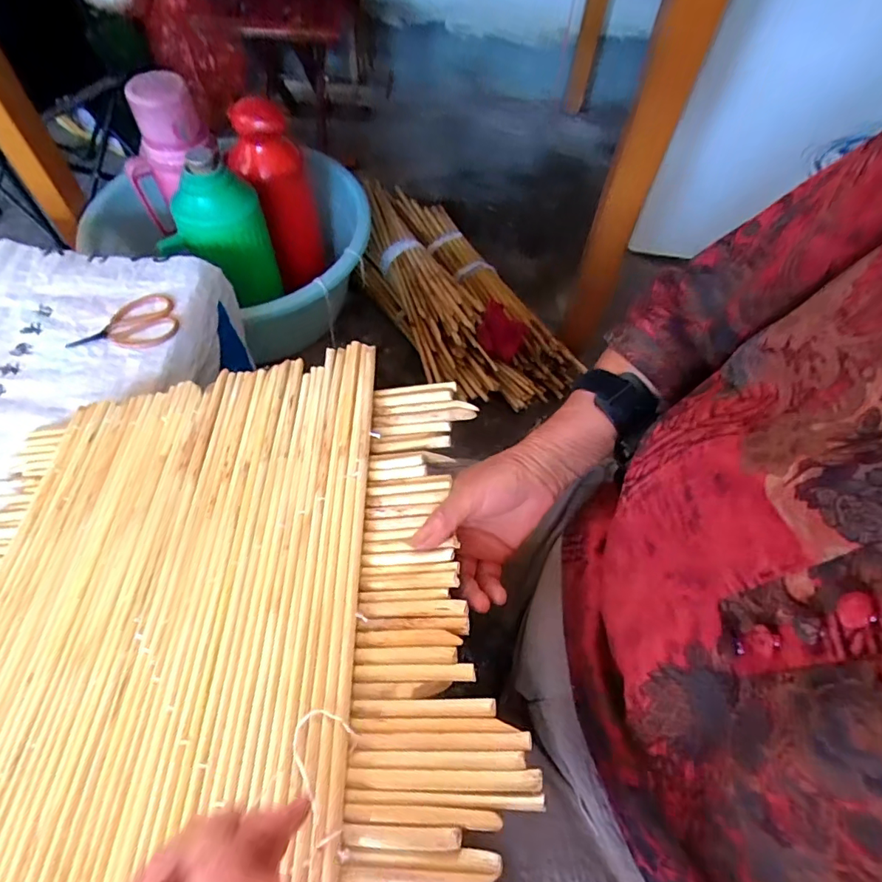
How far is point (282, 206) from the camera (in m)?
0.86
